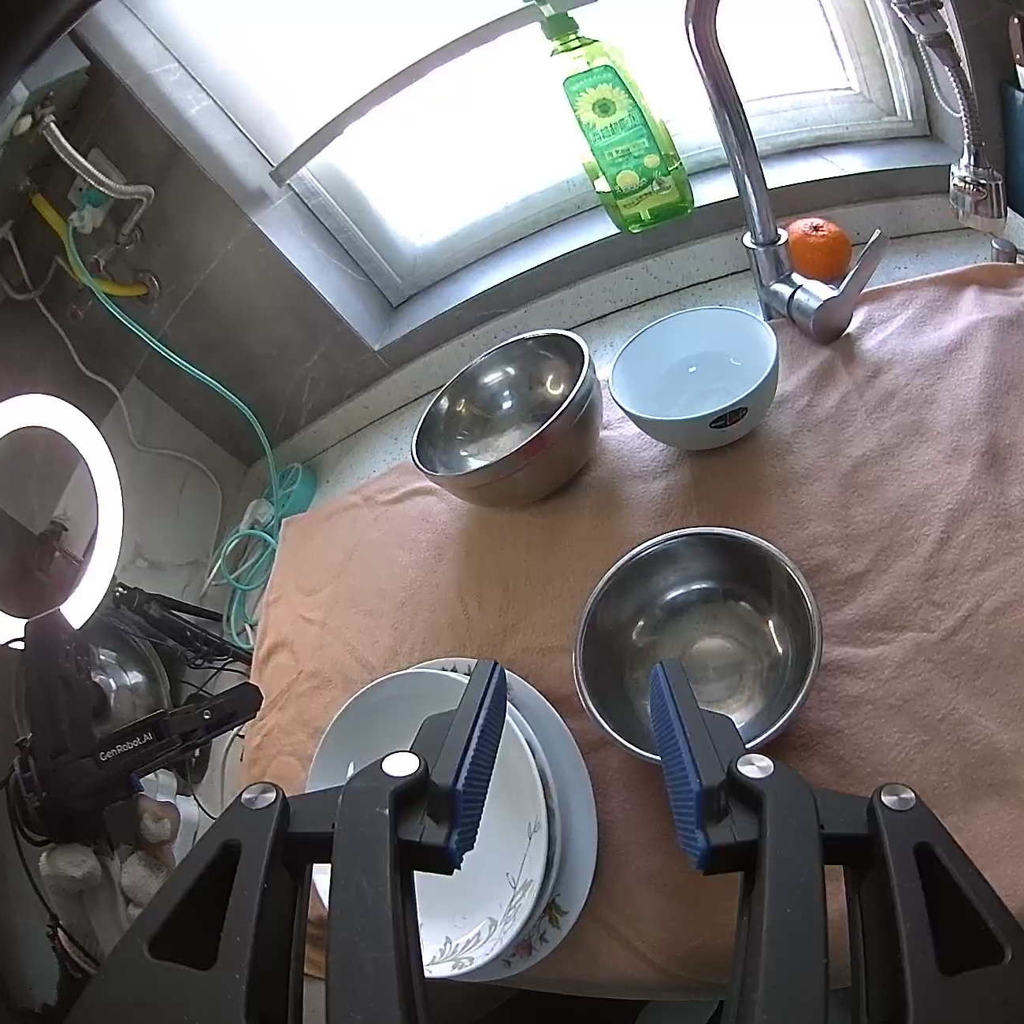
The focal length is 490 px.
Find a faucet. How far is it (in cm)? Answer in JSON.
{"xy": [740, 158], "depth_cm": 23.8}
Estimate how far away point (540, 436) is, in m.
0.280
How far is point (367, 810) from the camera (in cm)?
6.4
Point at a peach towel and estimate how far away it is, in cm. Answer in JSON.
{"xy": [929, 489], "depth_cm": 23.0}
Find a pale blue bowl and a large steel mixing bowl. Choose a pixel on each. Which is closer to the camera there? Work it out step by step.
Pale blue bowl: at (697, 379), depth: about 30.8 cm
Large steel mixing bowl: at (508, 418), depth: about 37.0 cm
Comparison: 30.8 < 37.0
Answer: pale blue bowl
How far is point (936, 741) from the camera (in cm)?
17.4
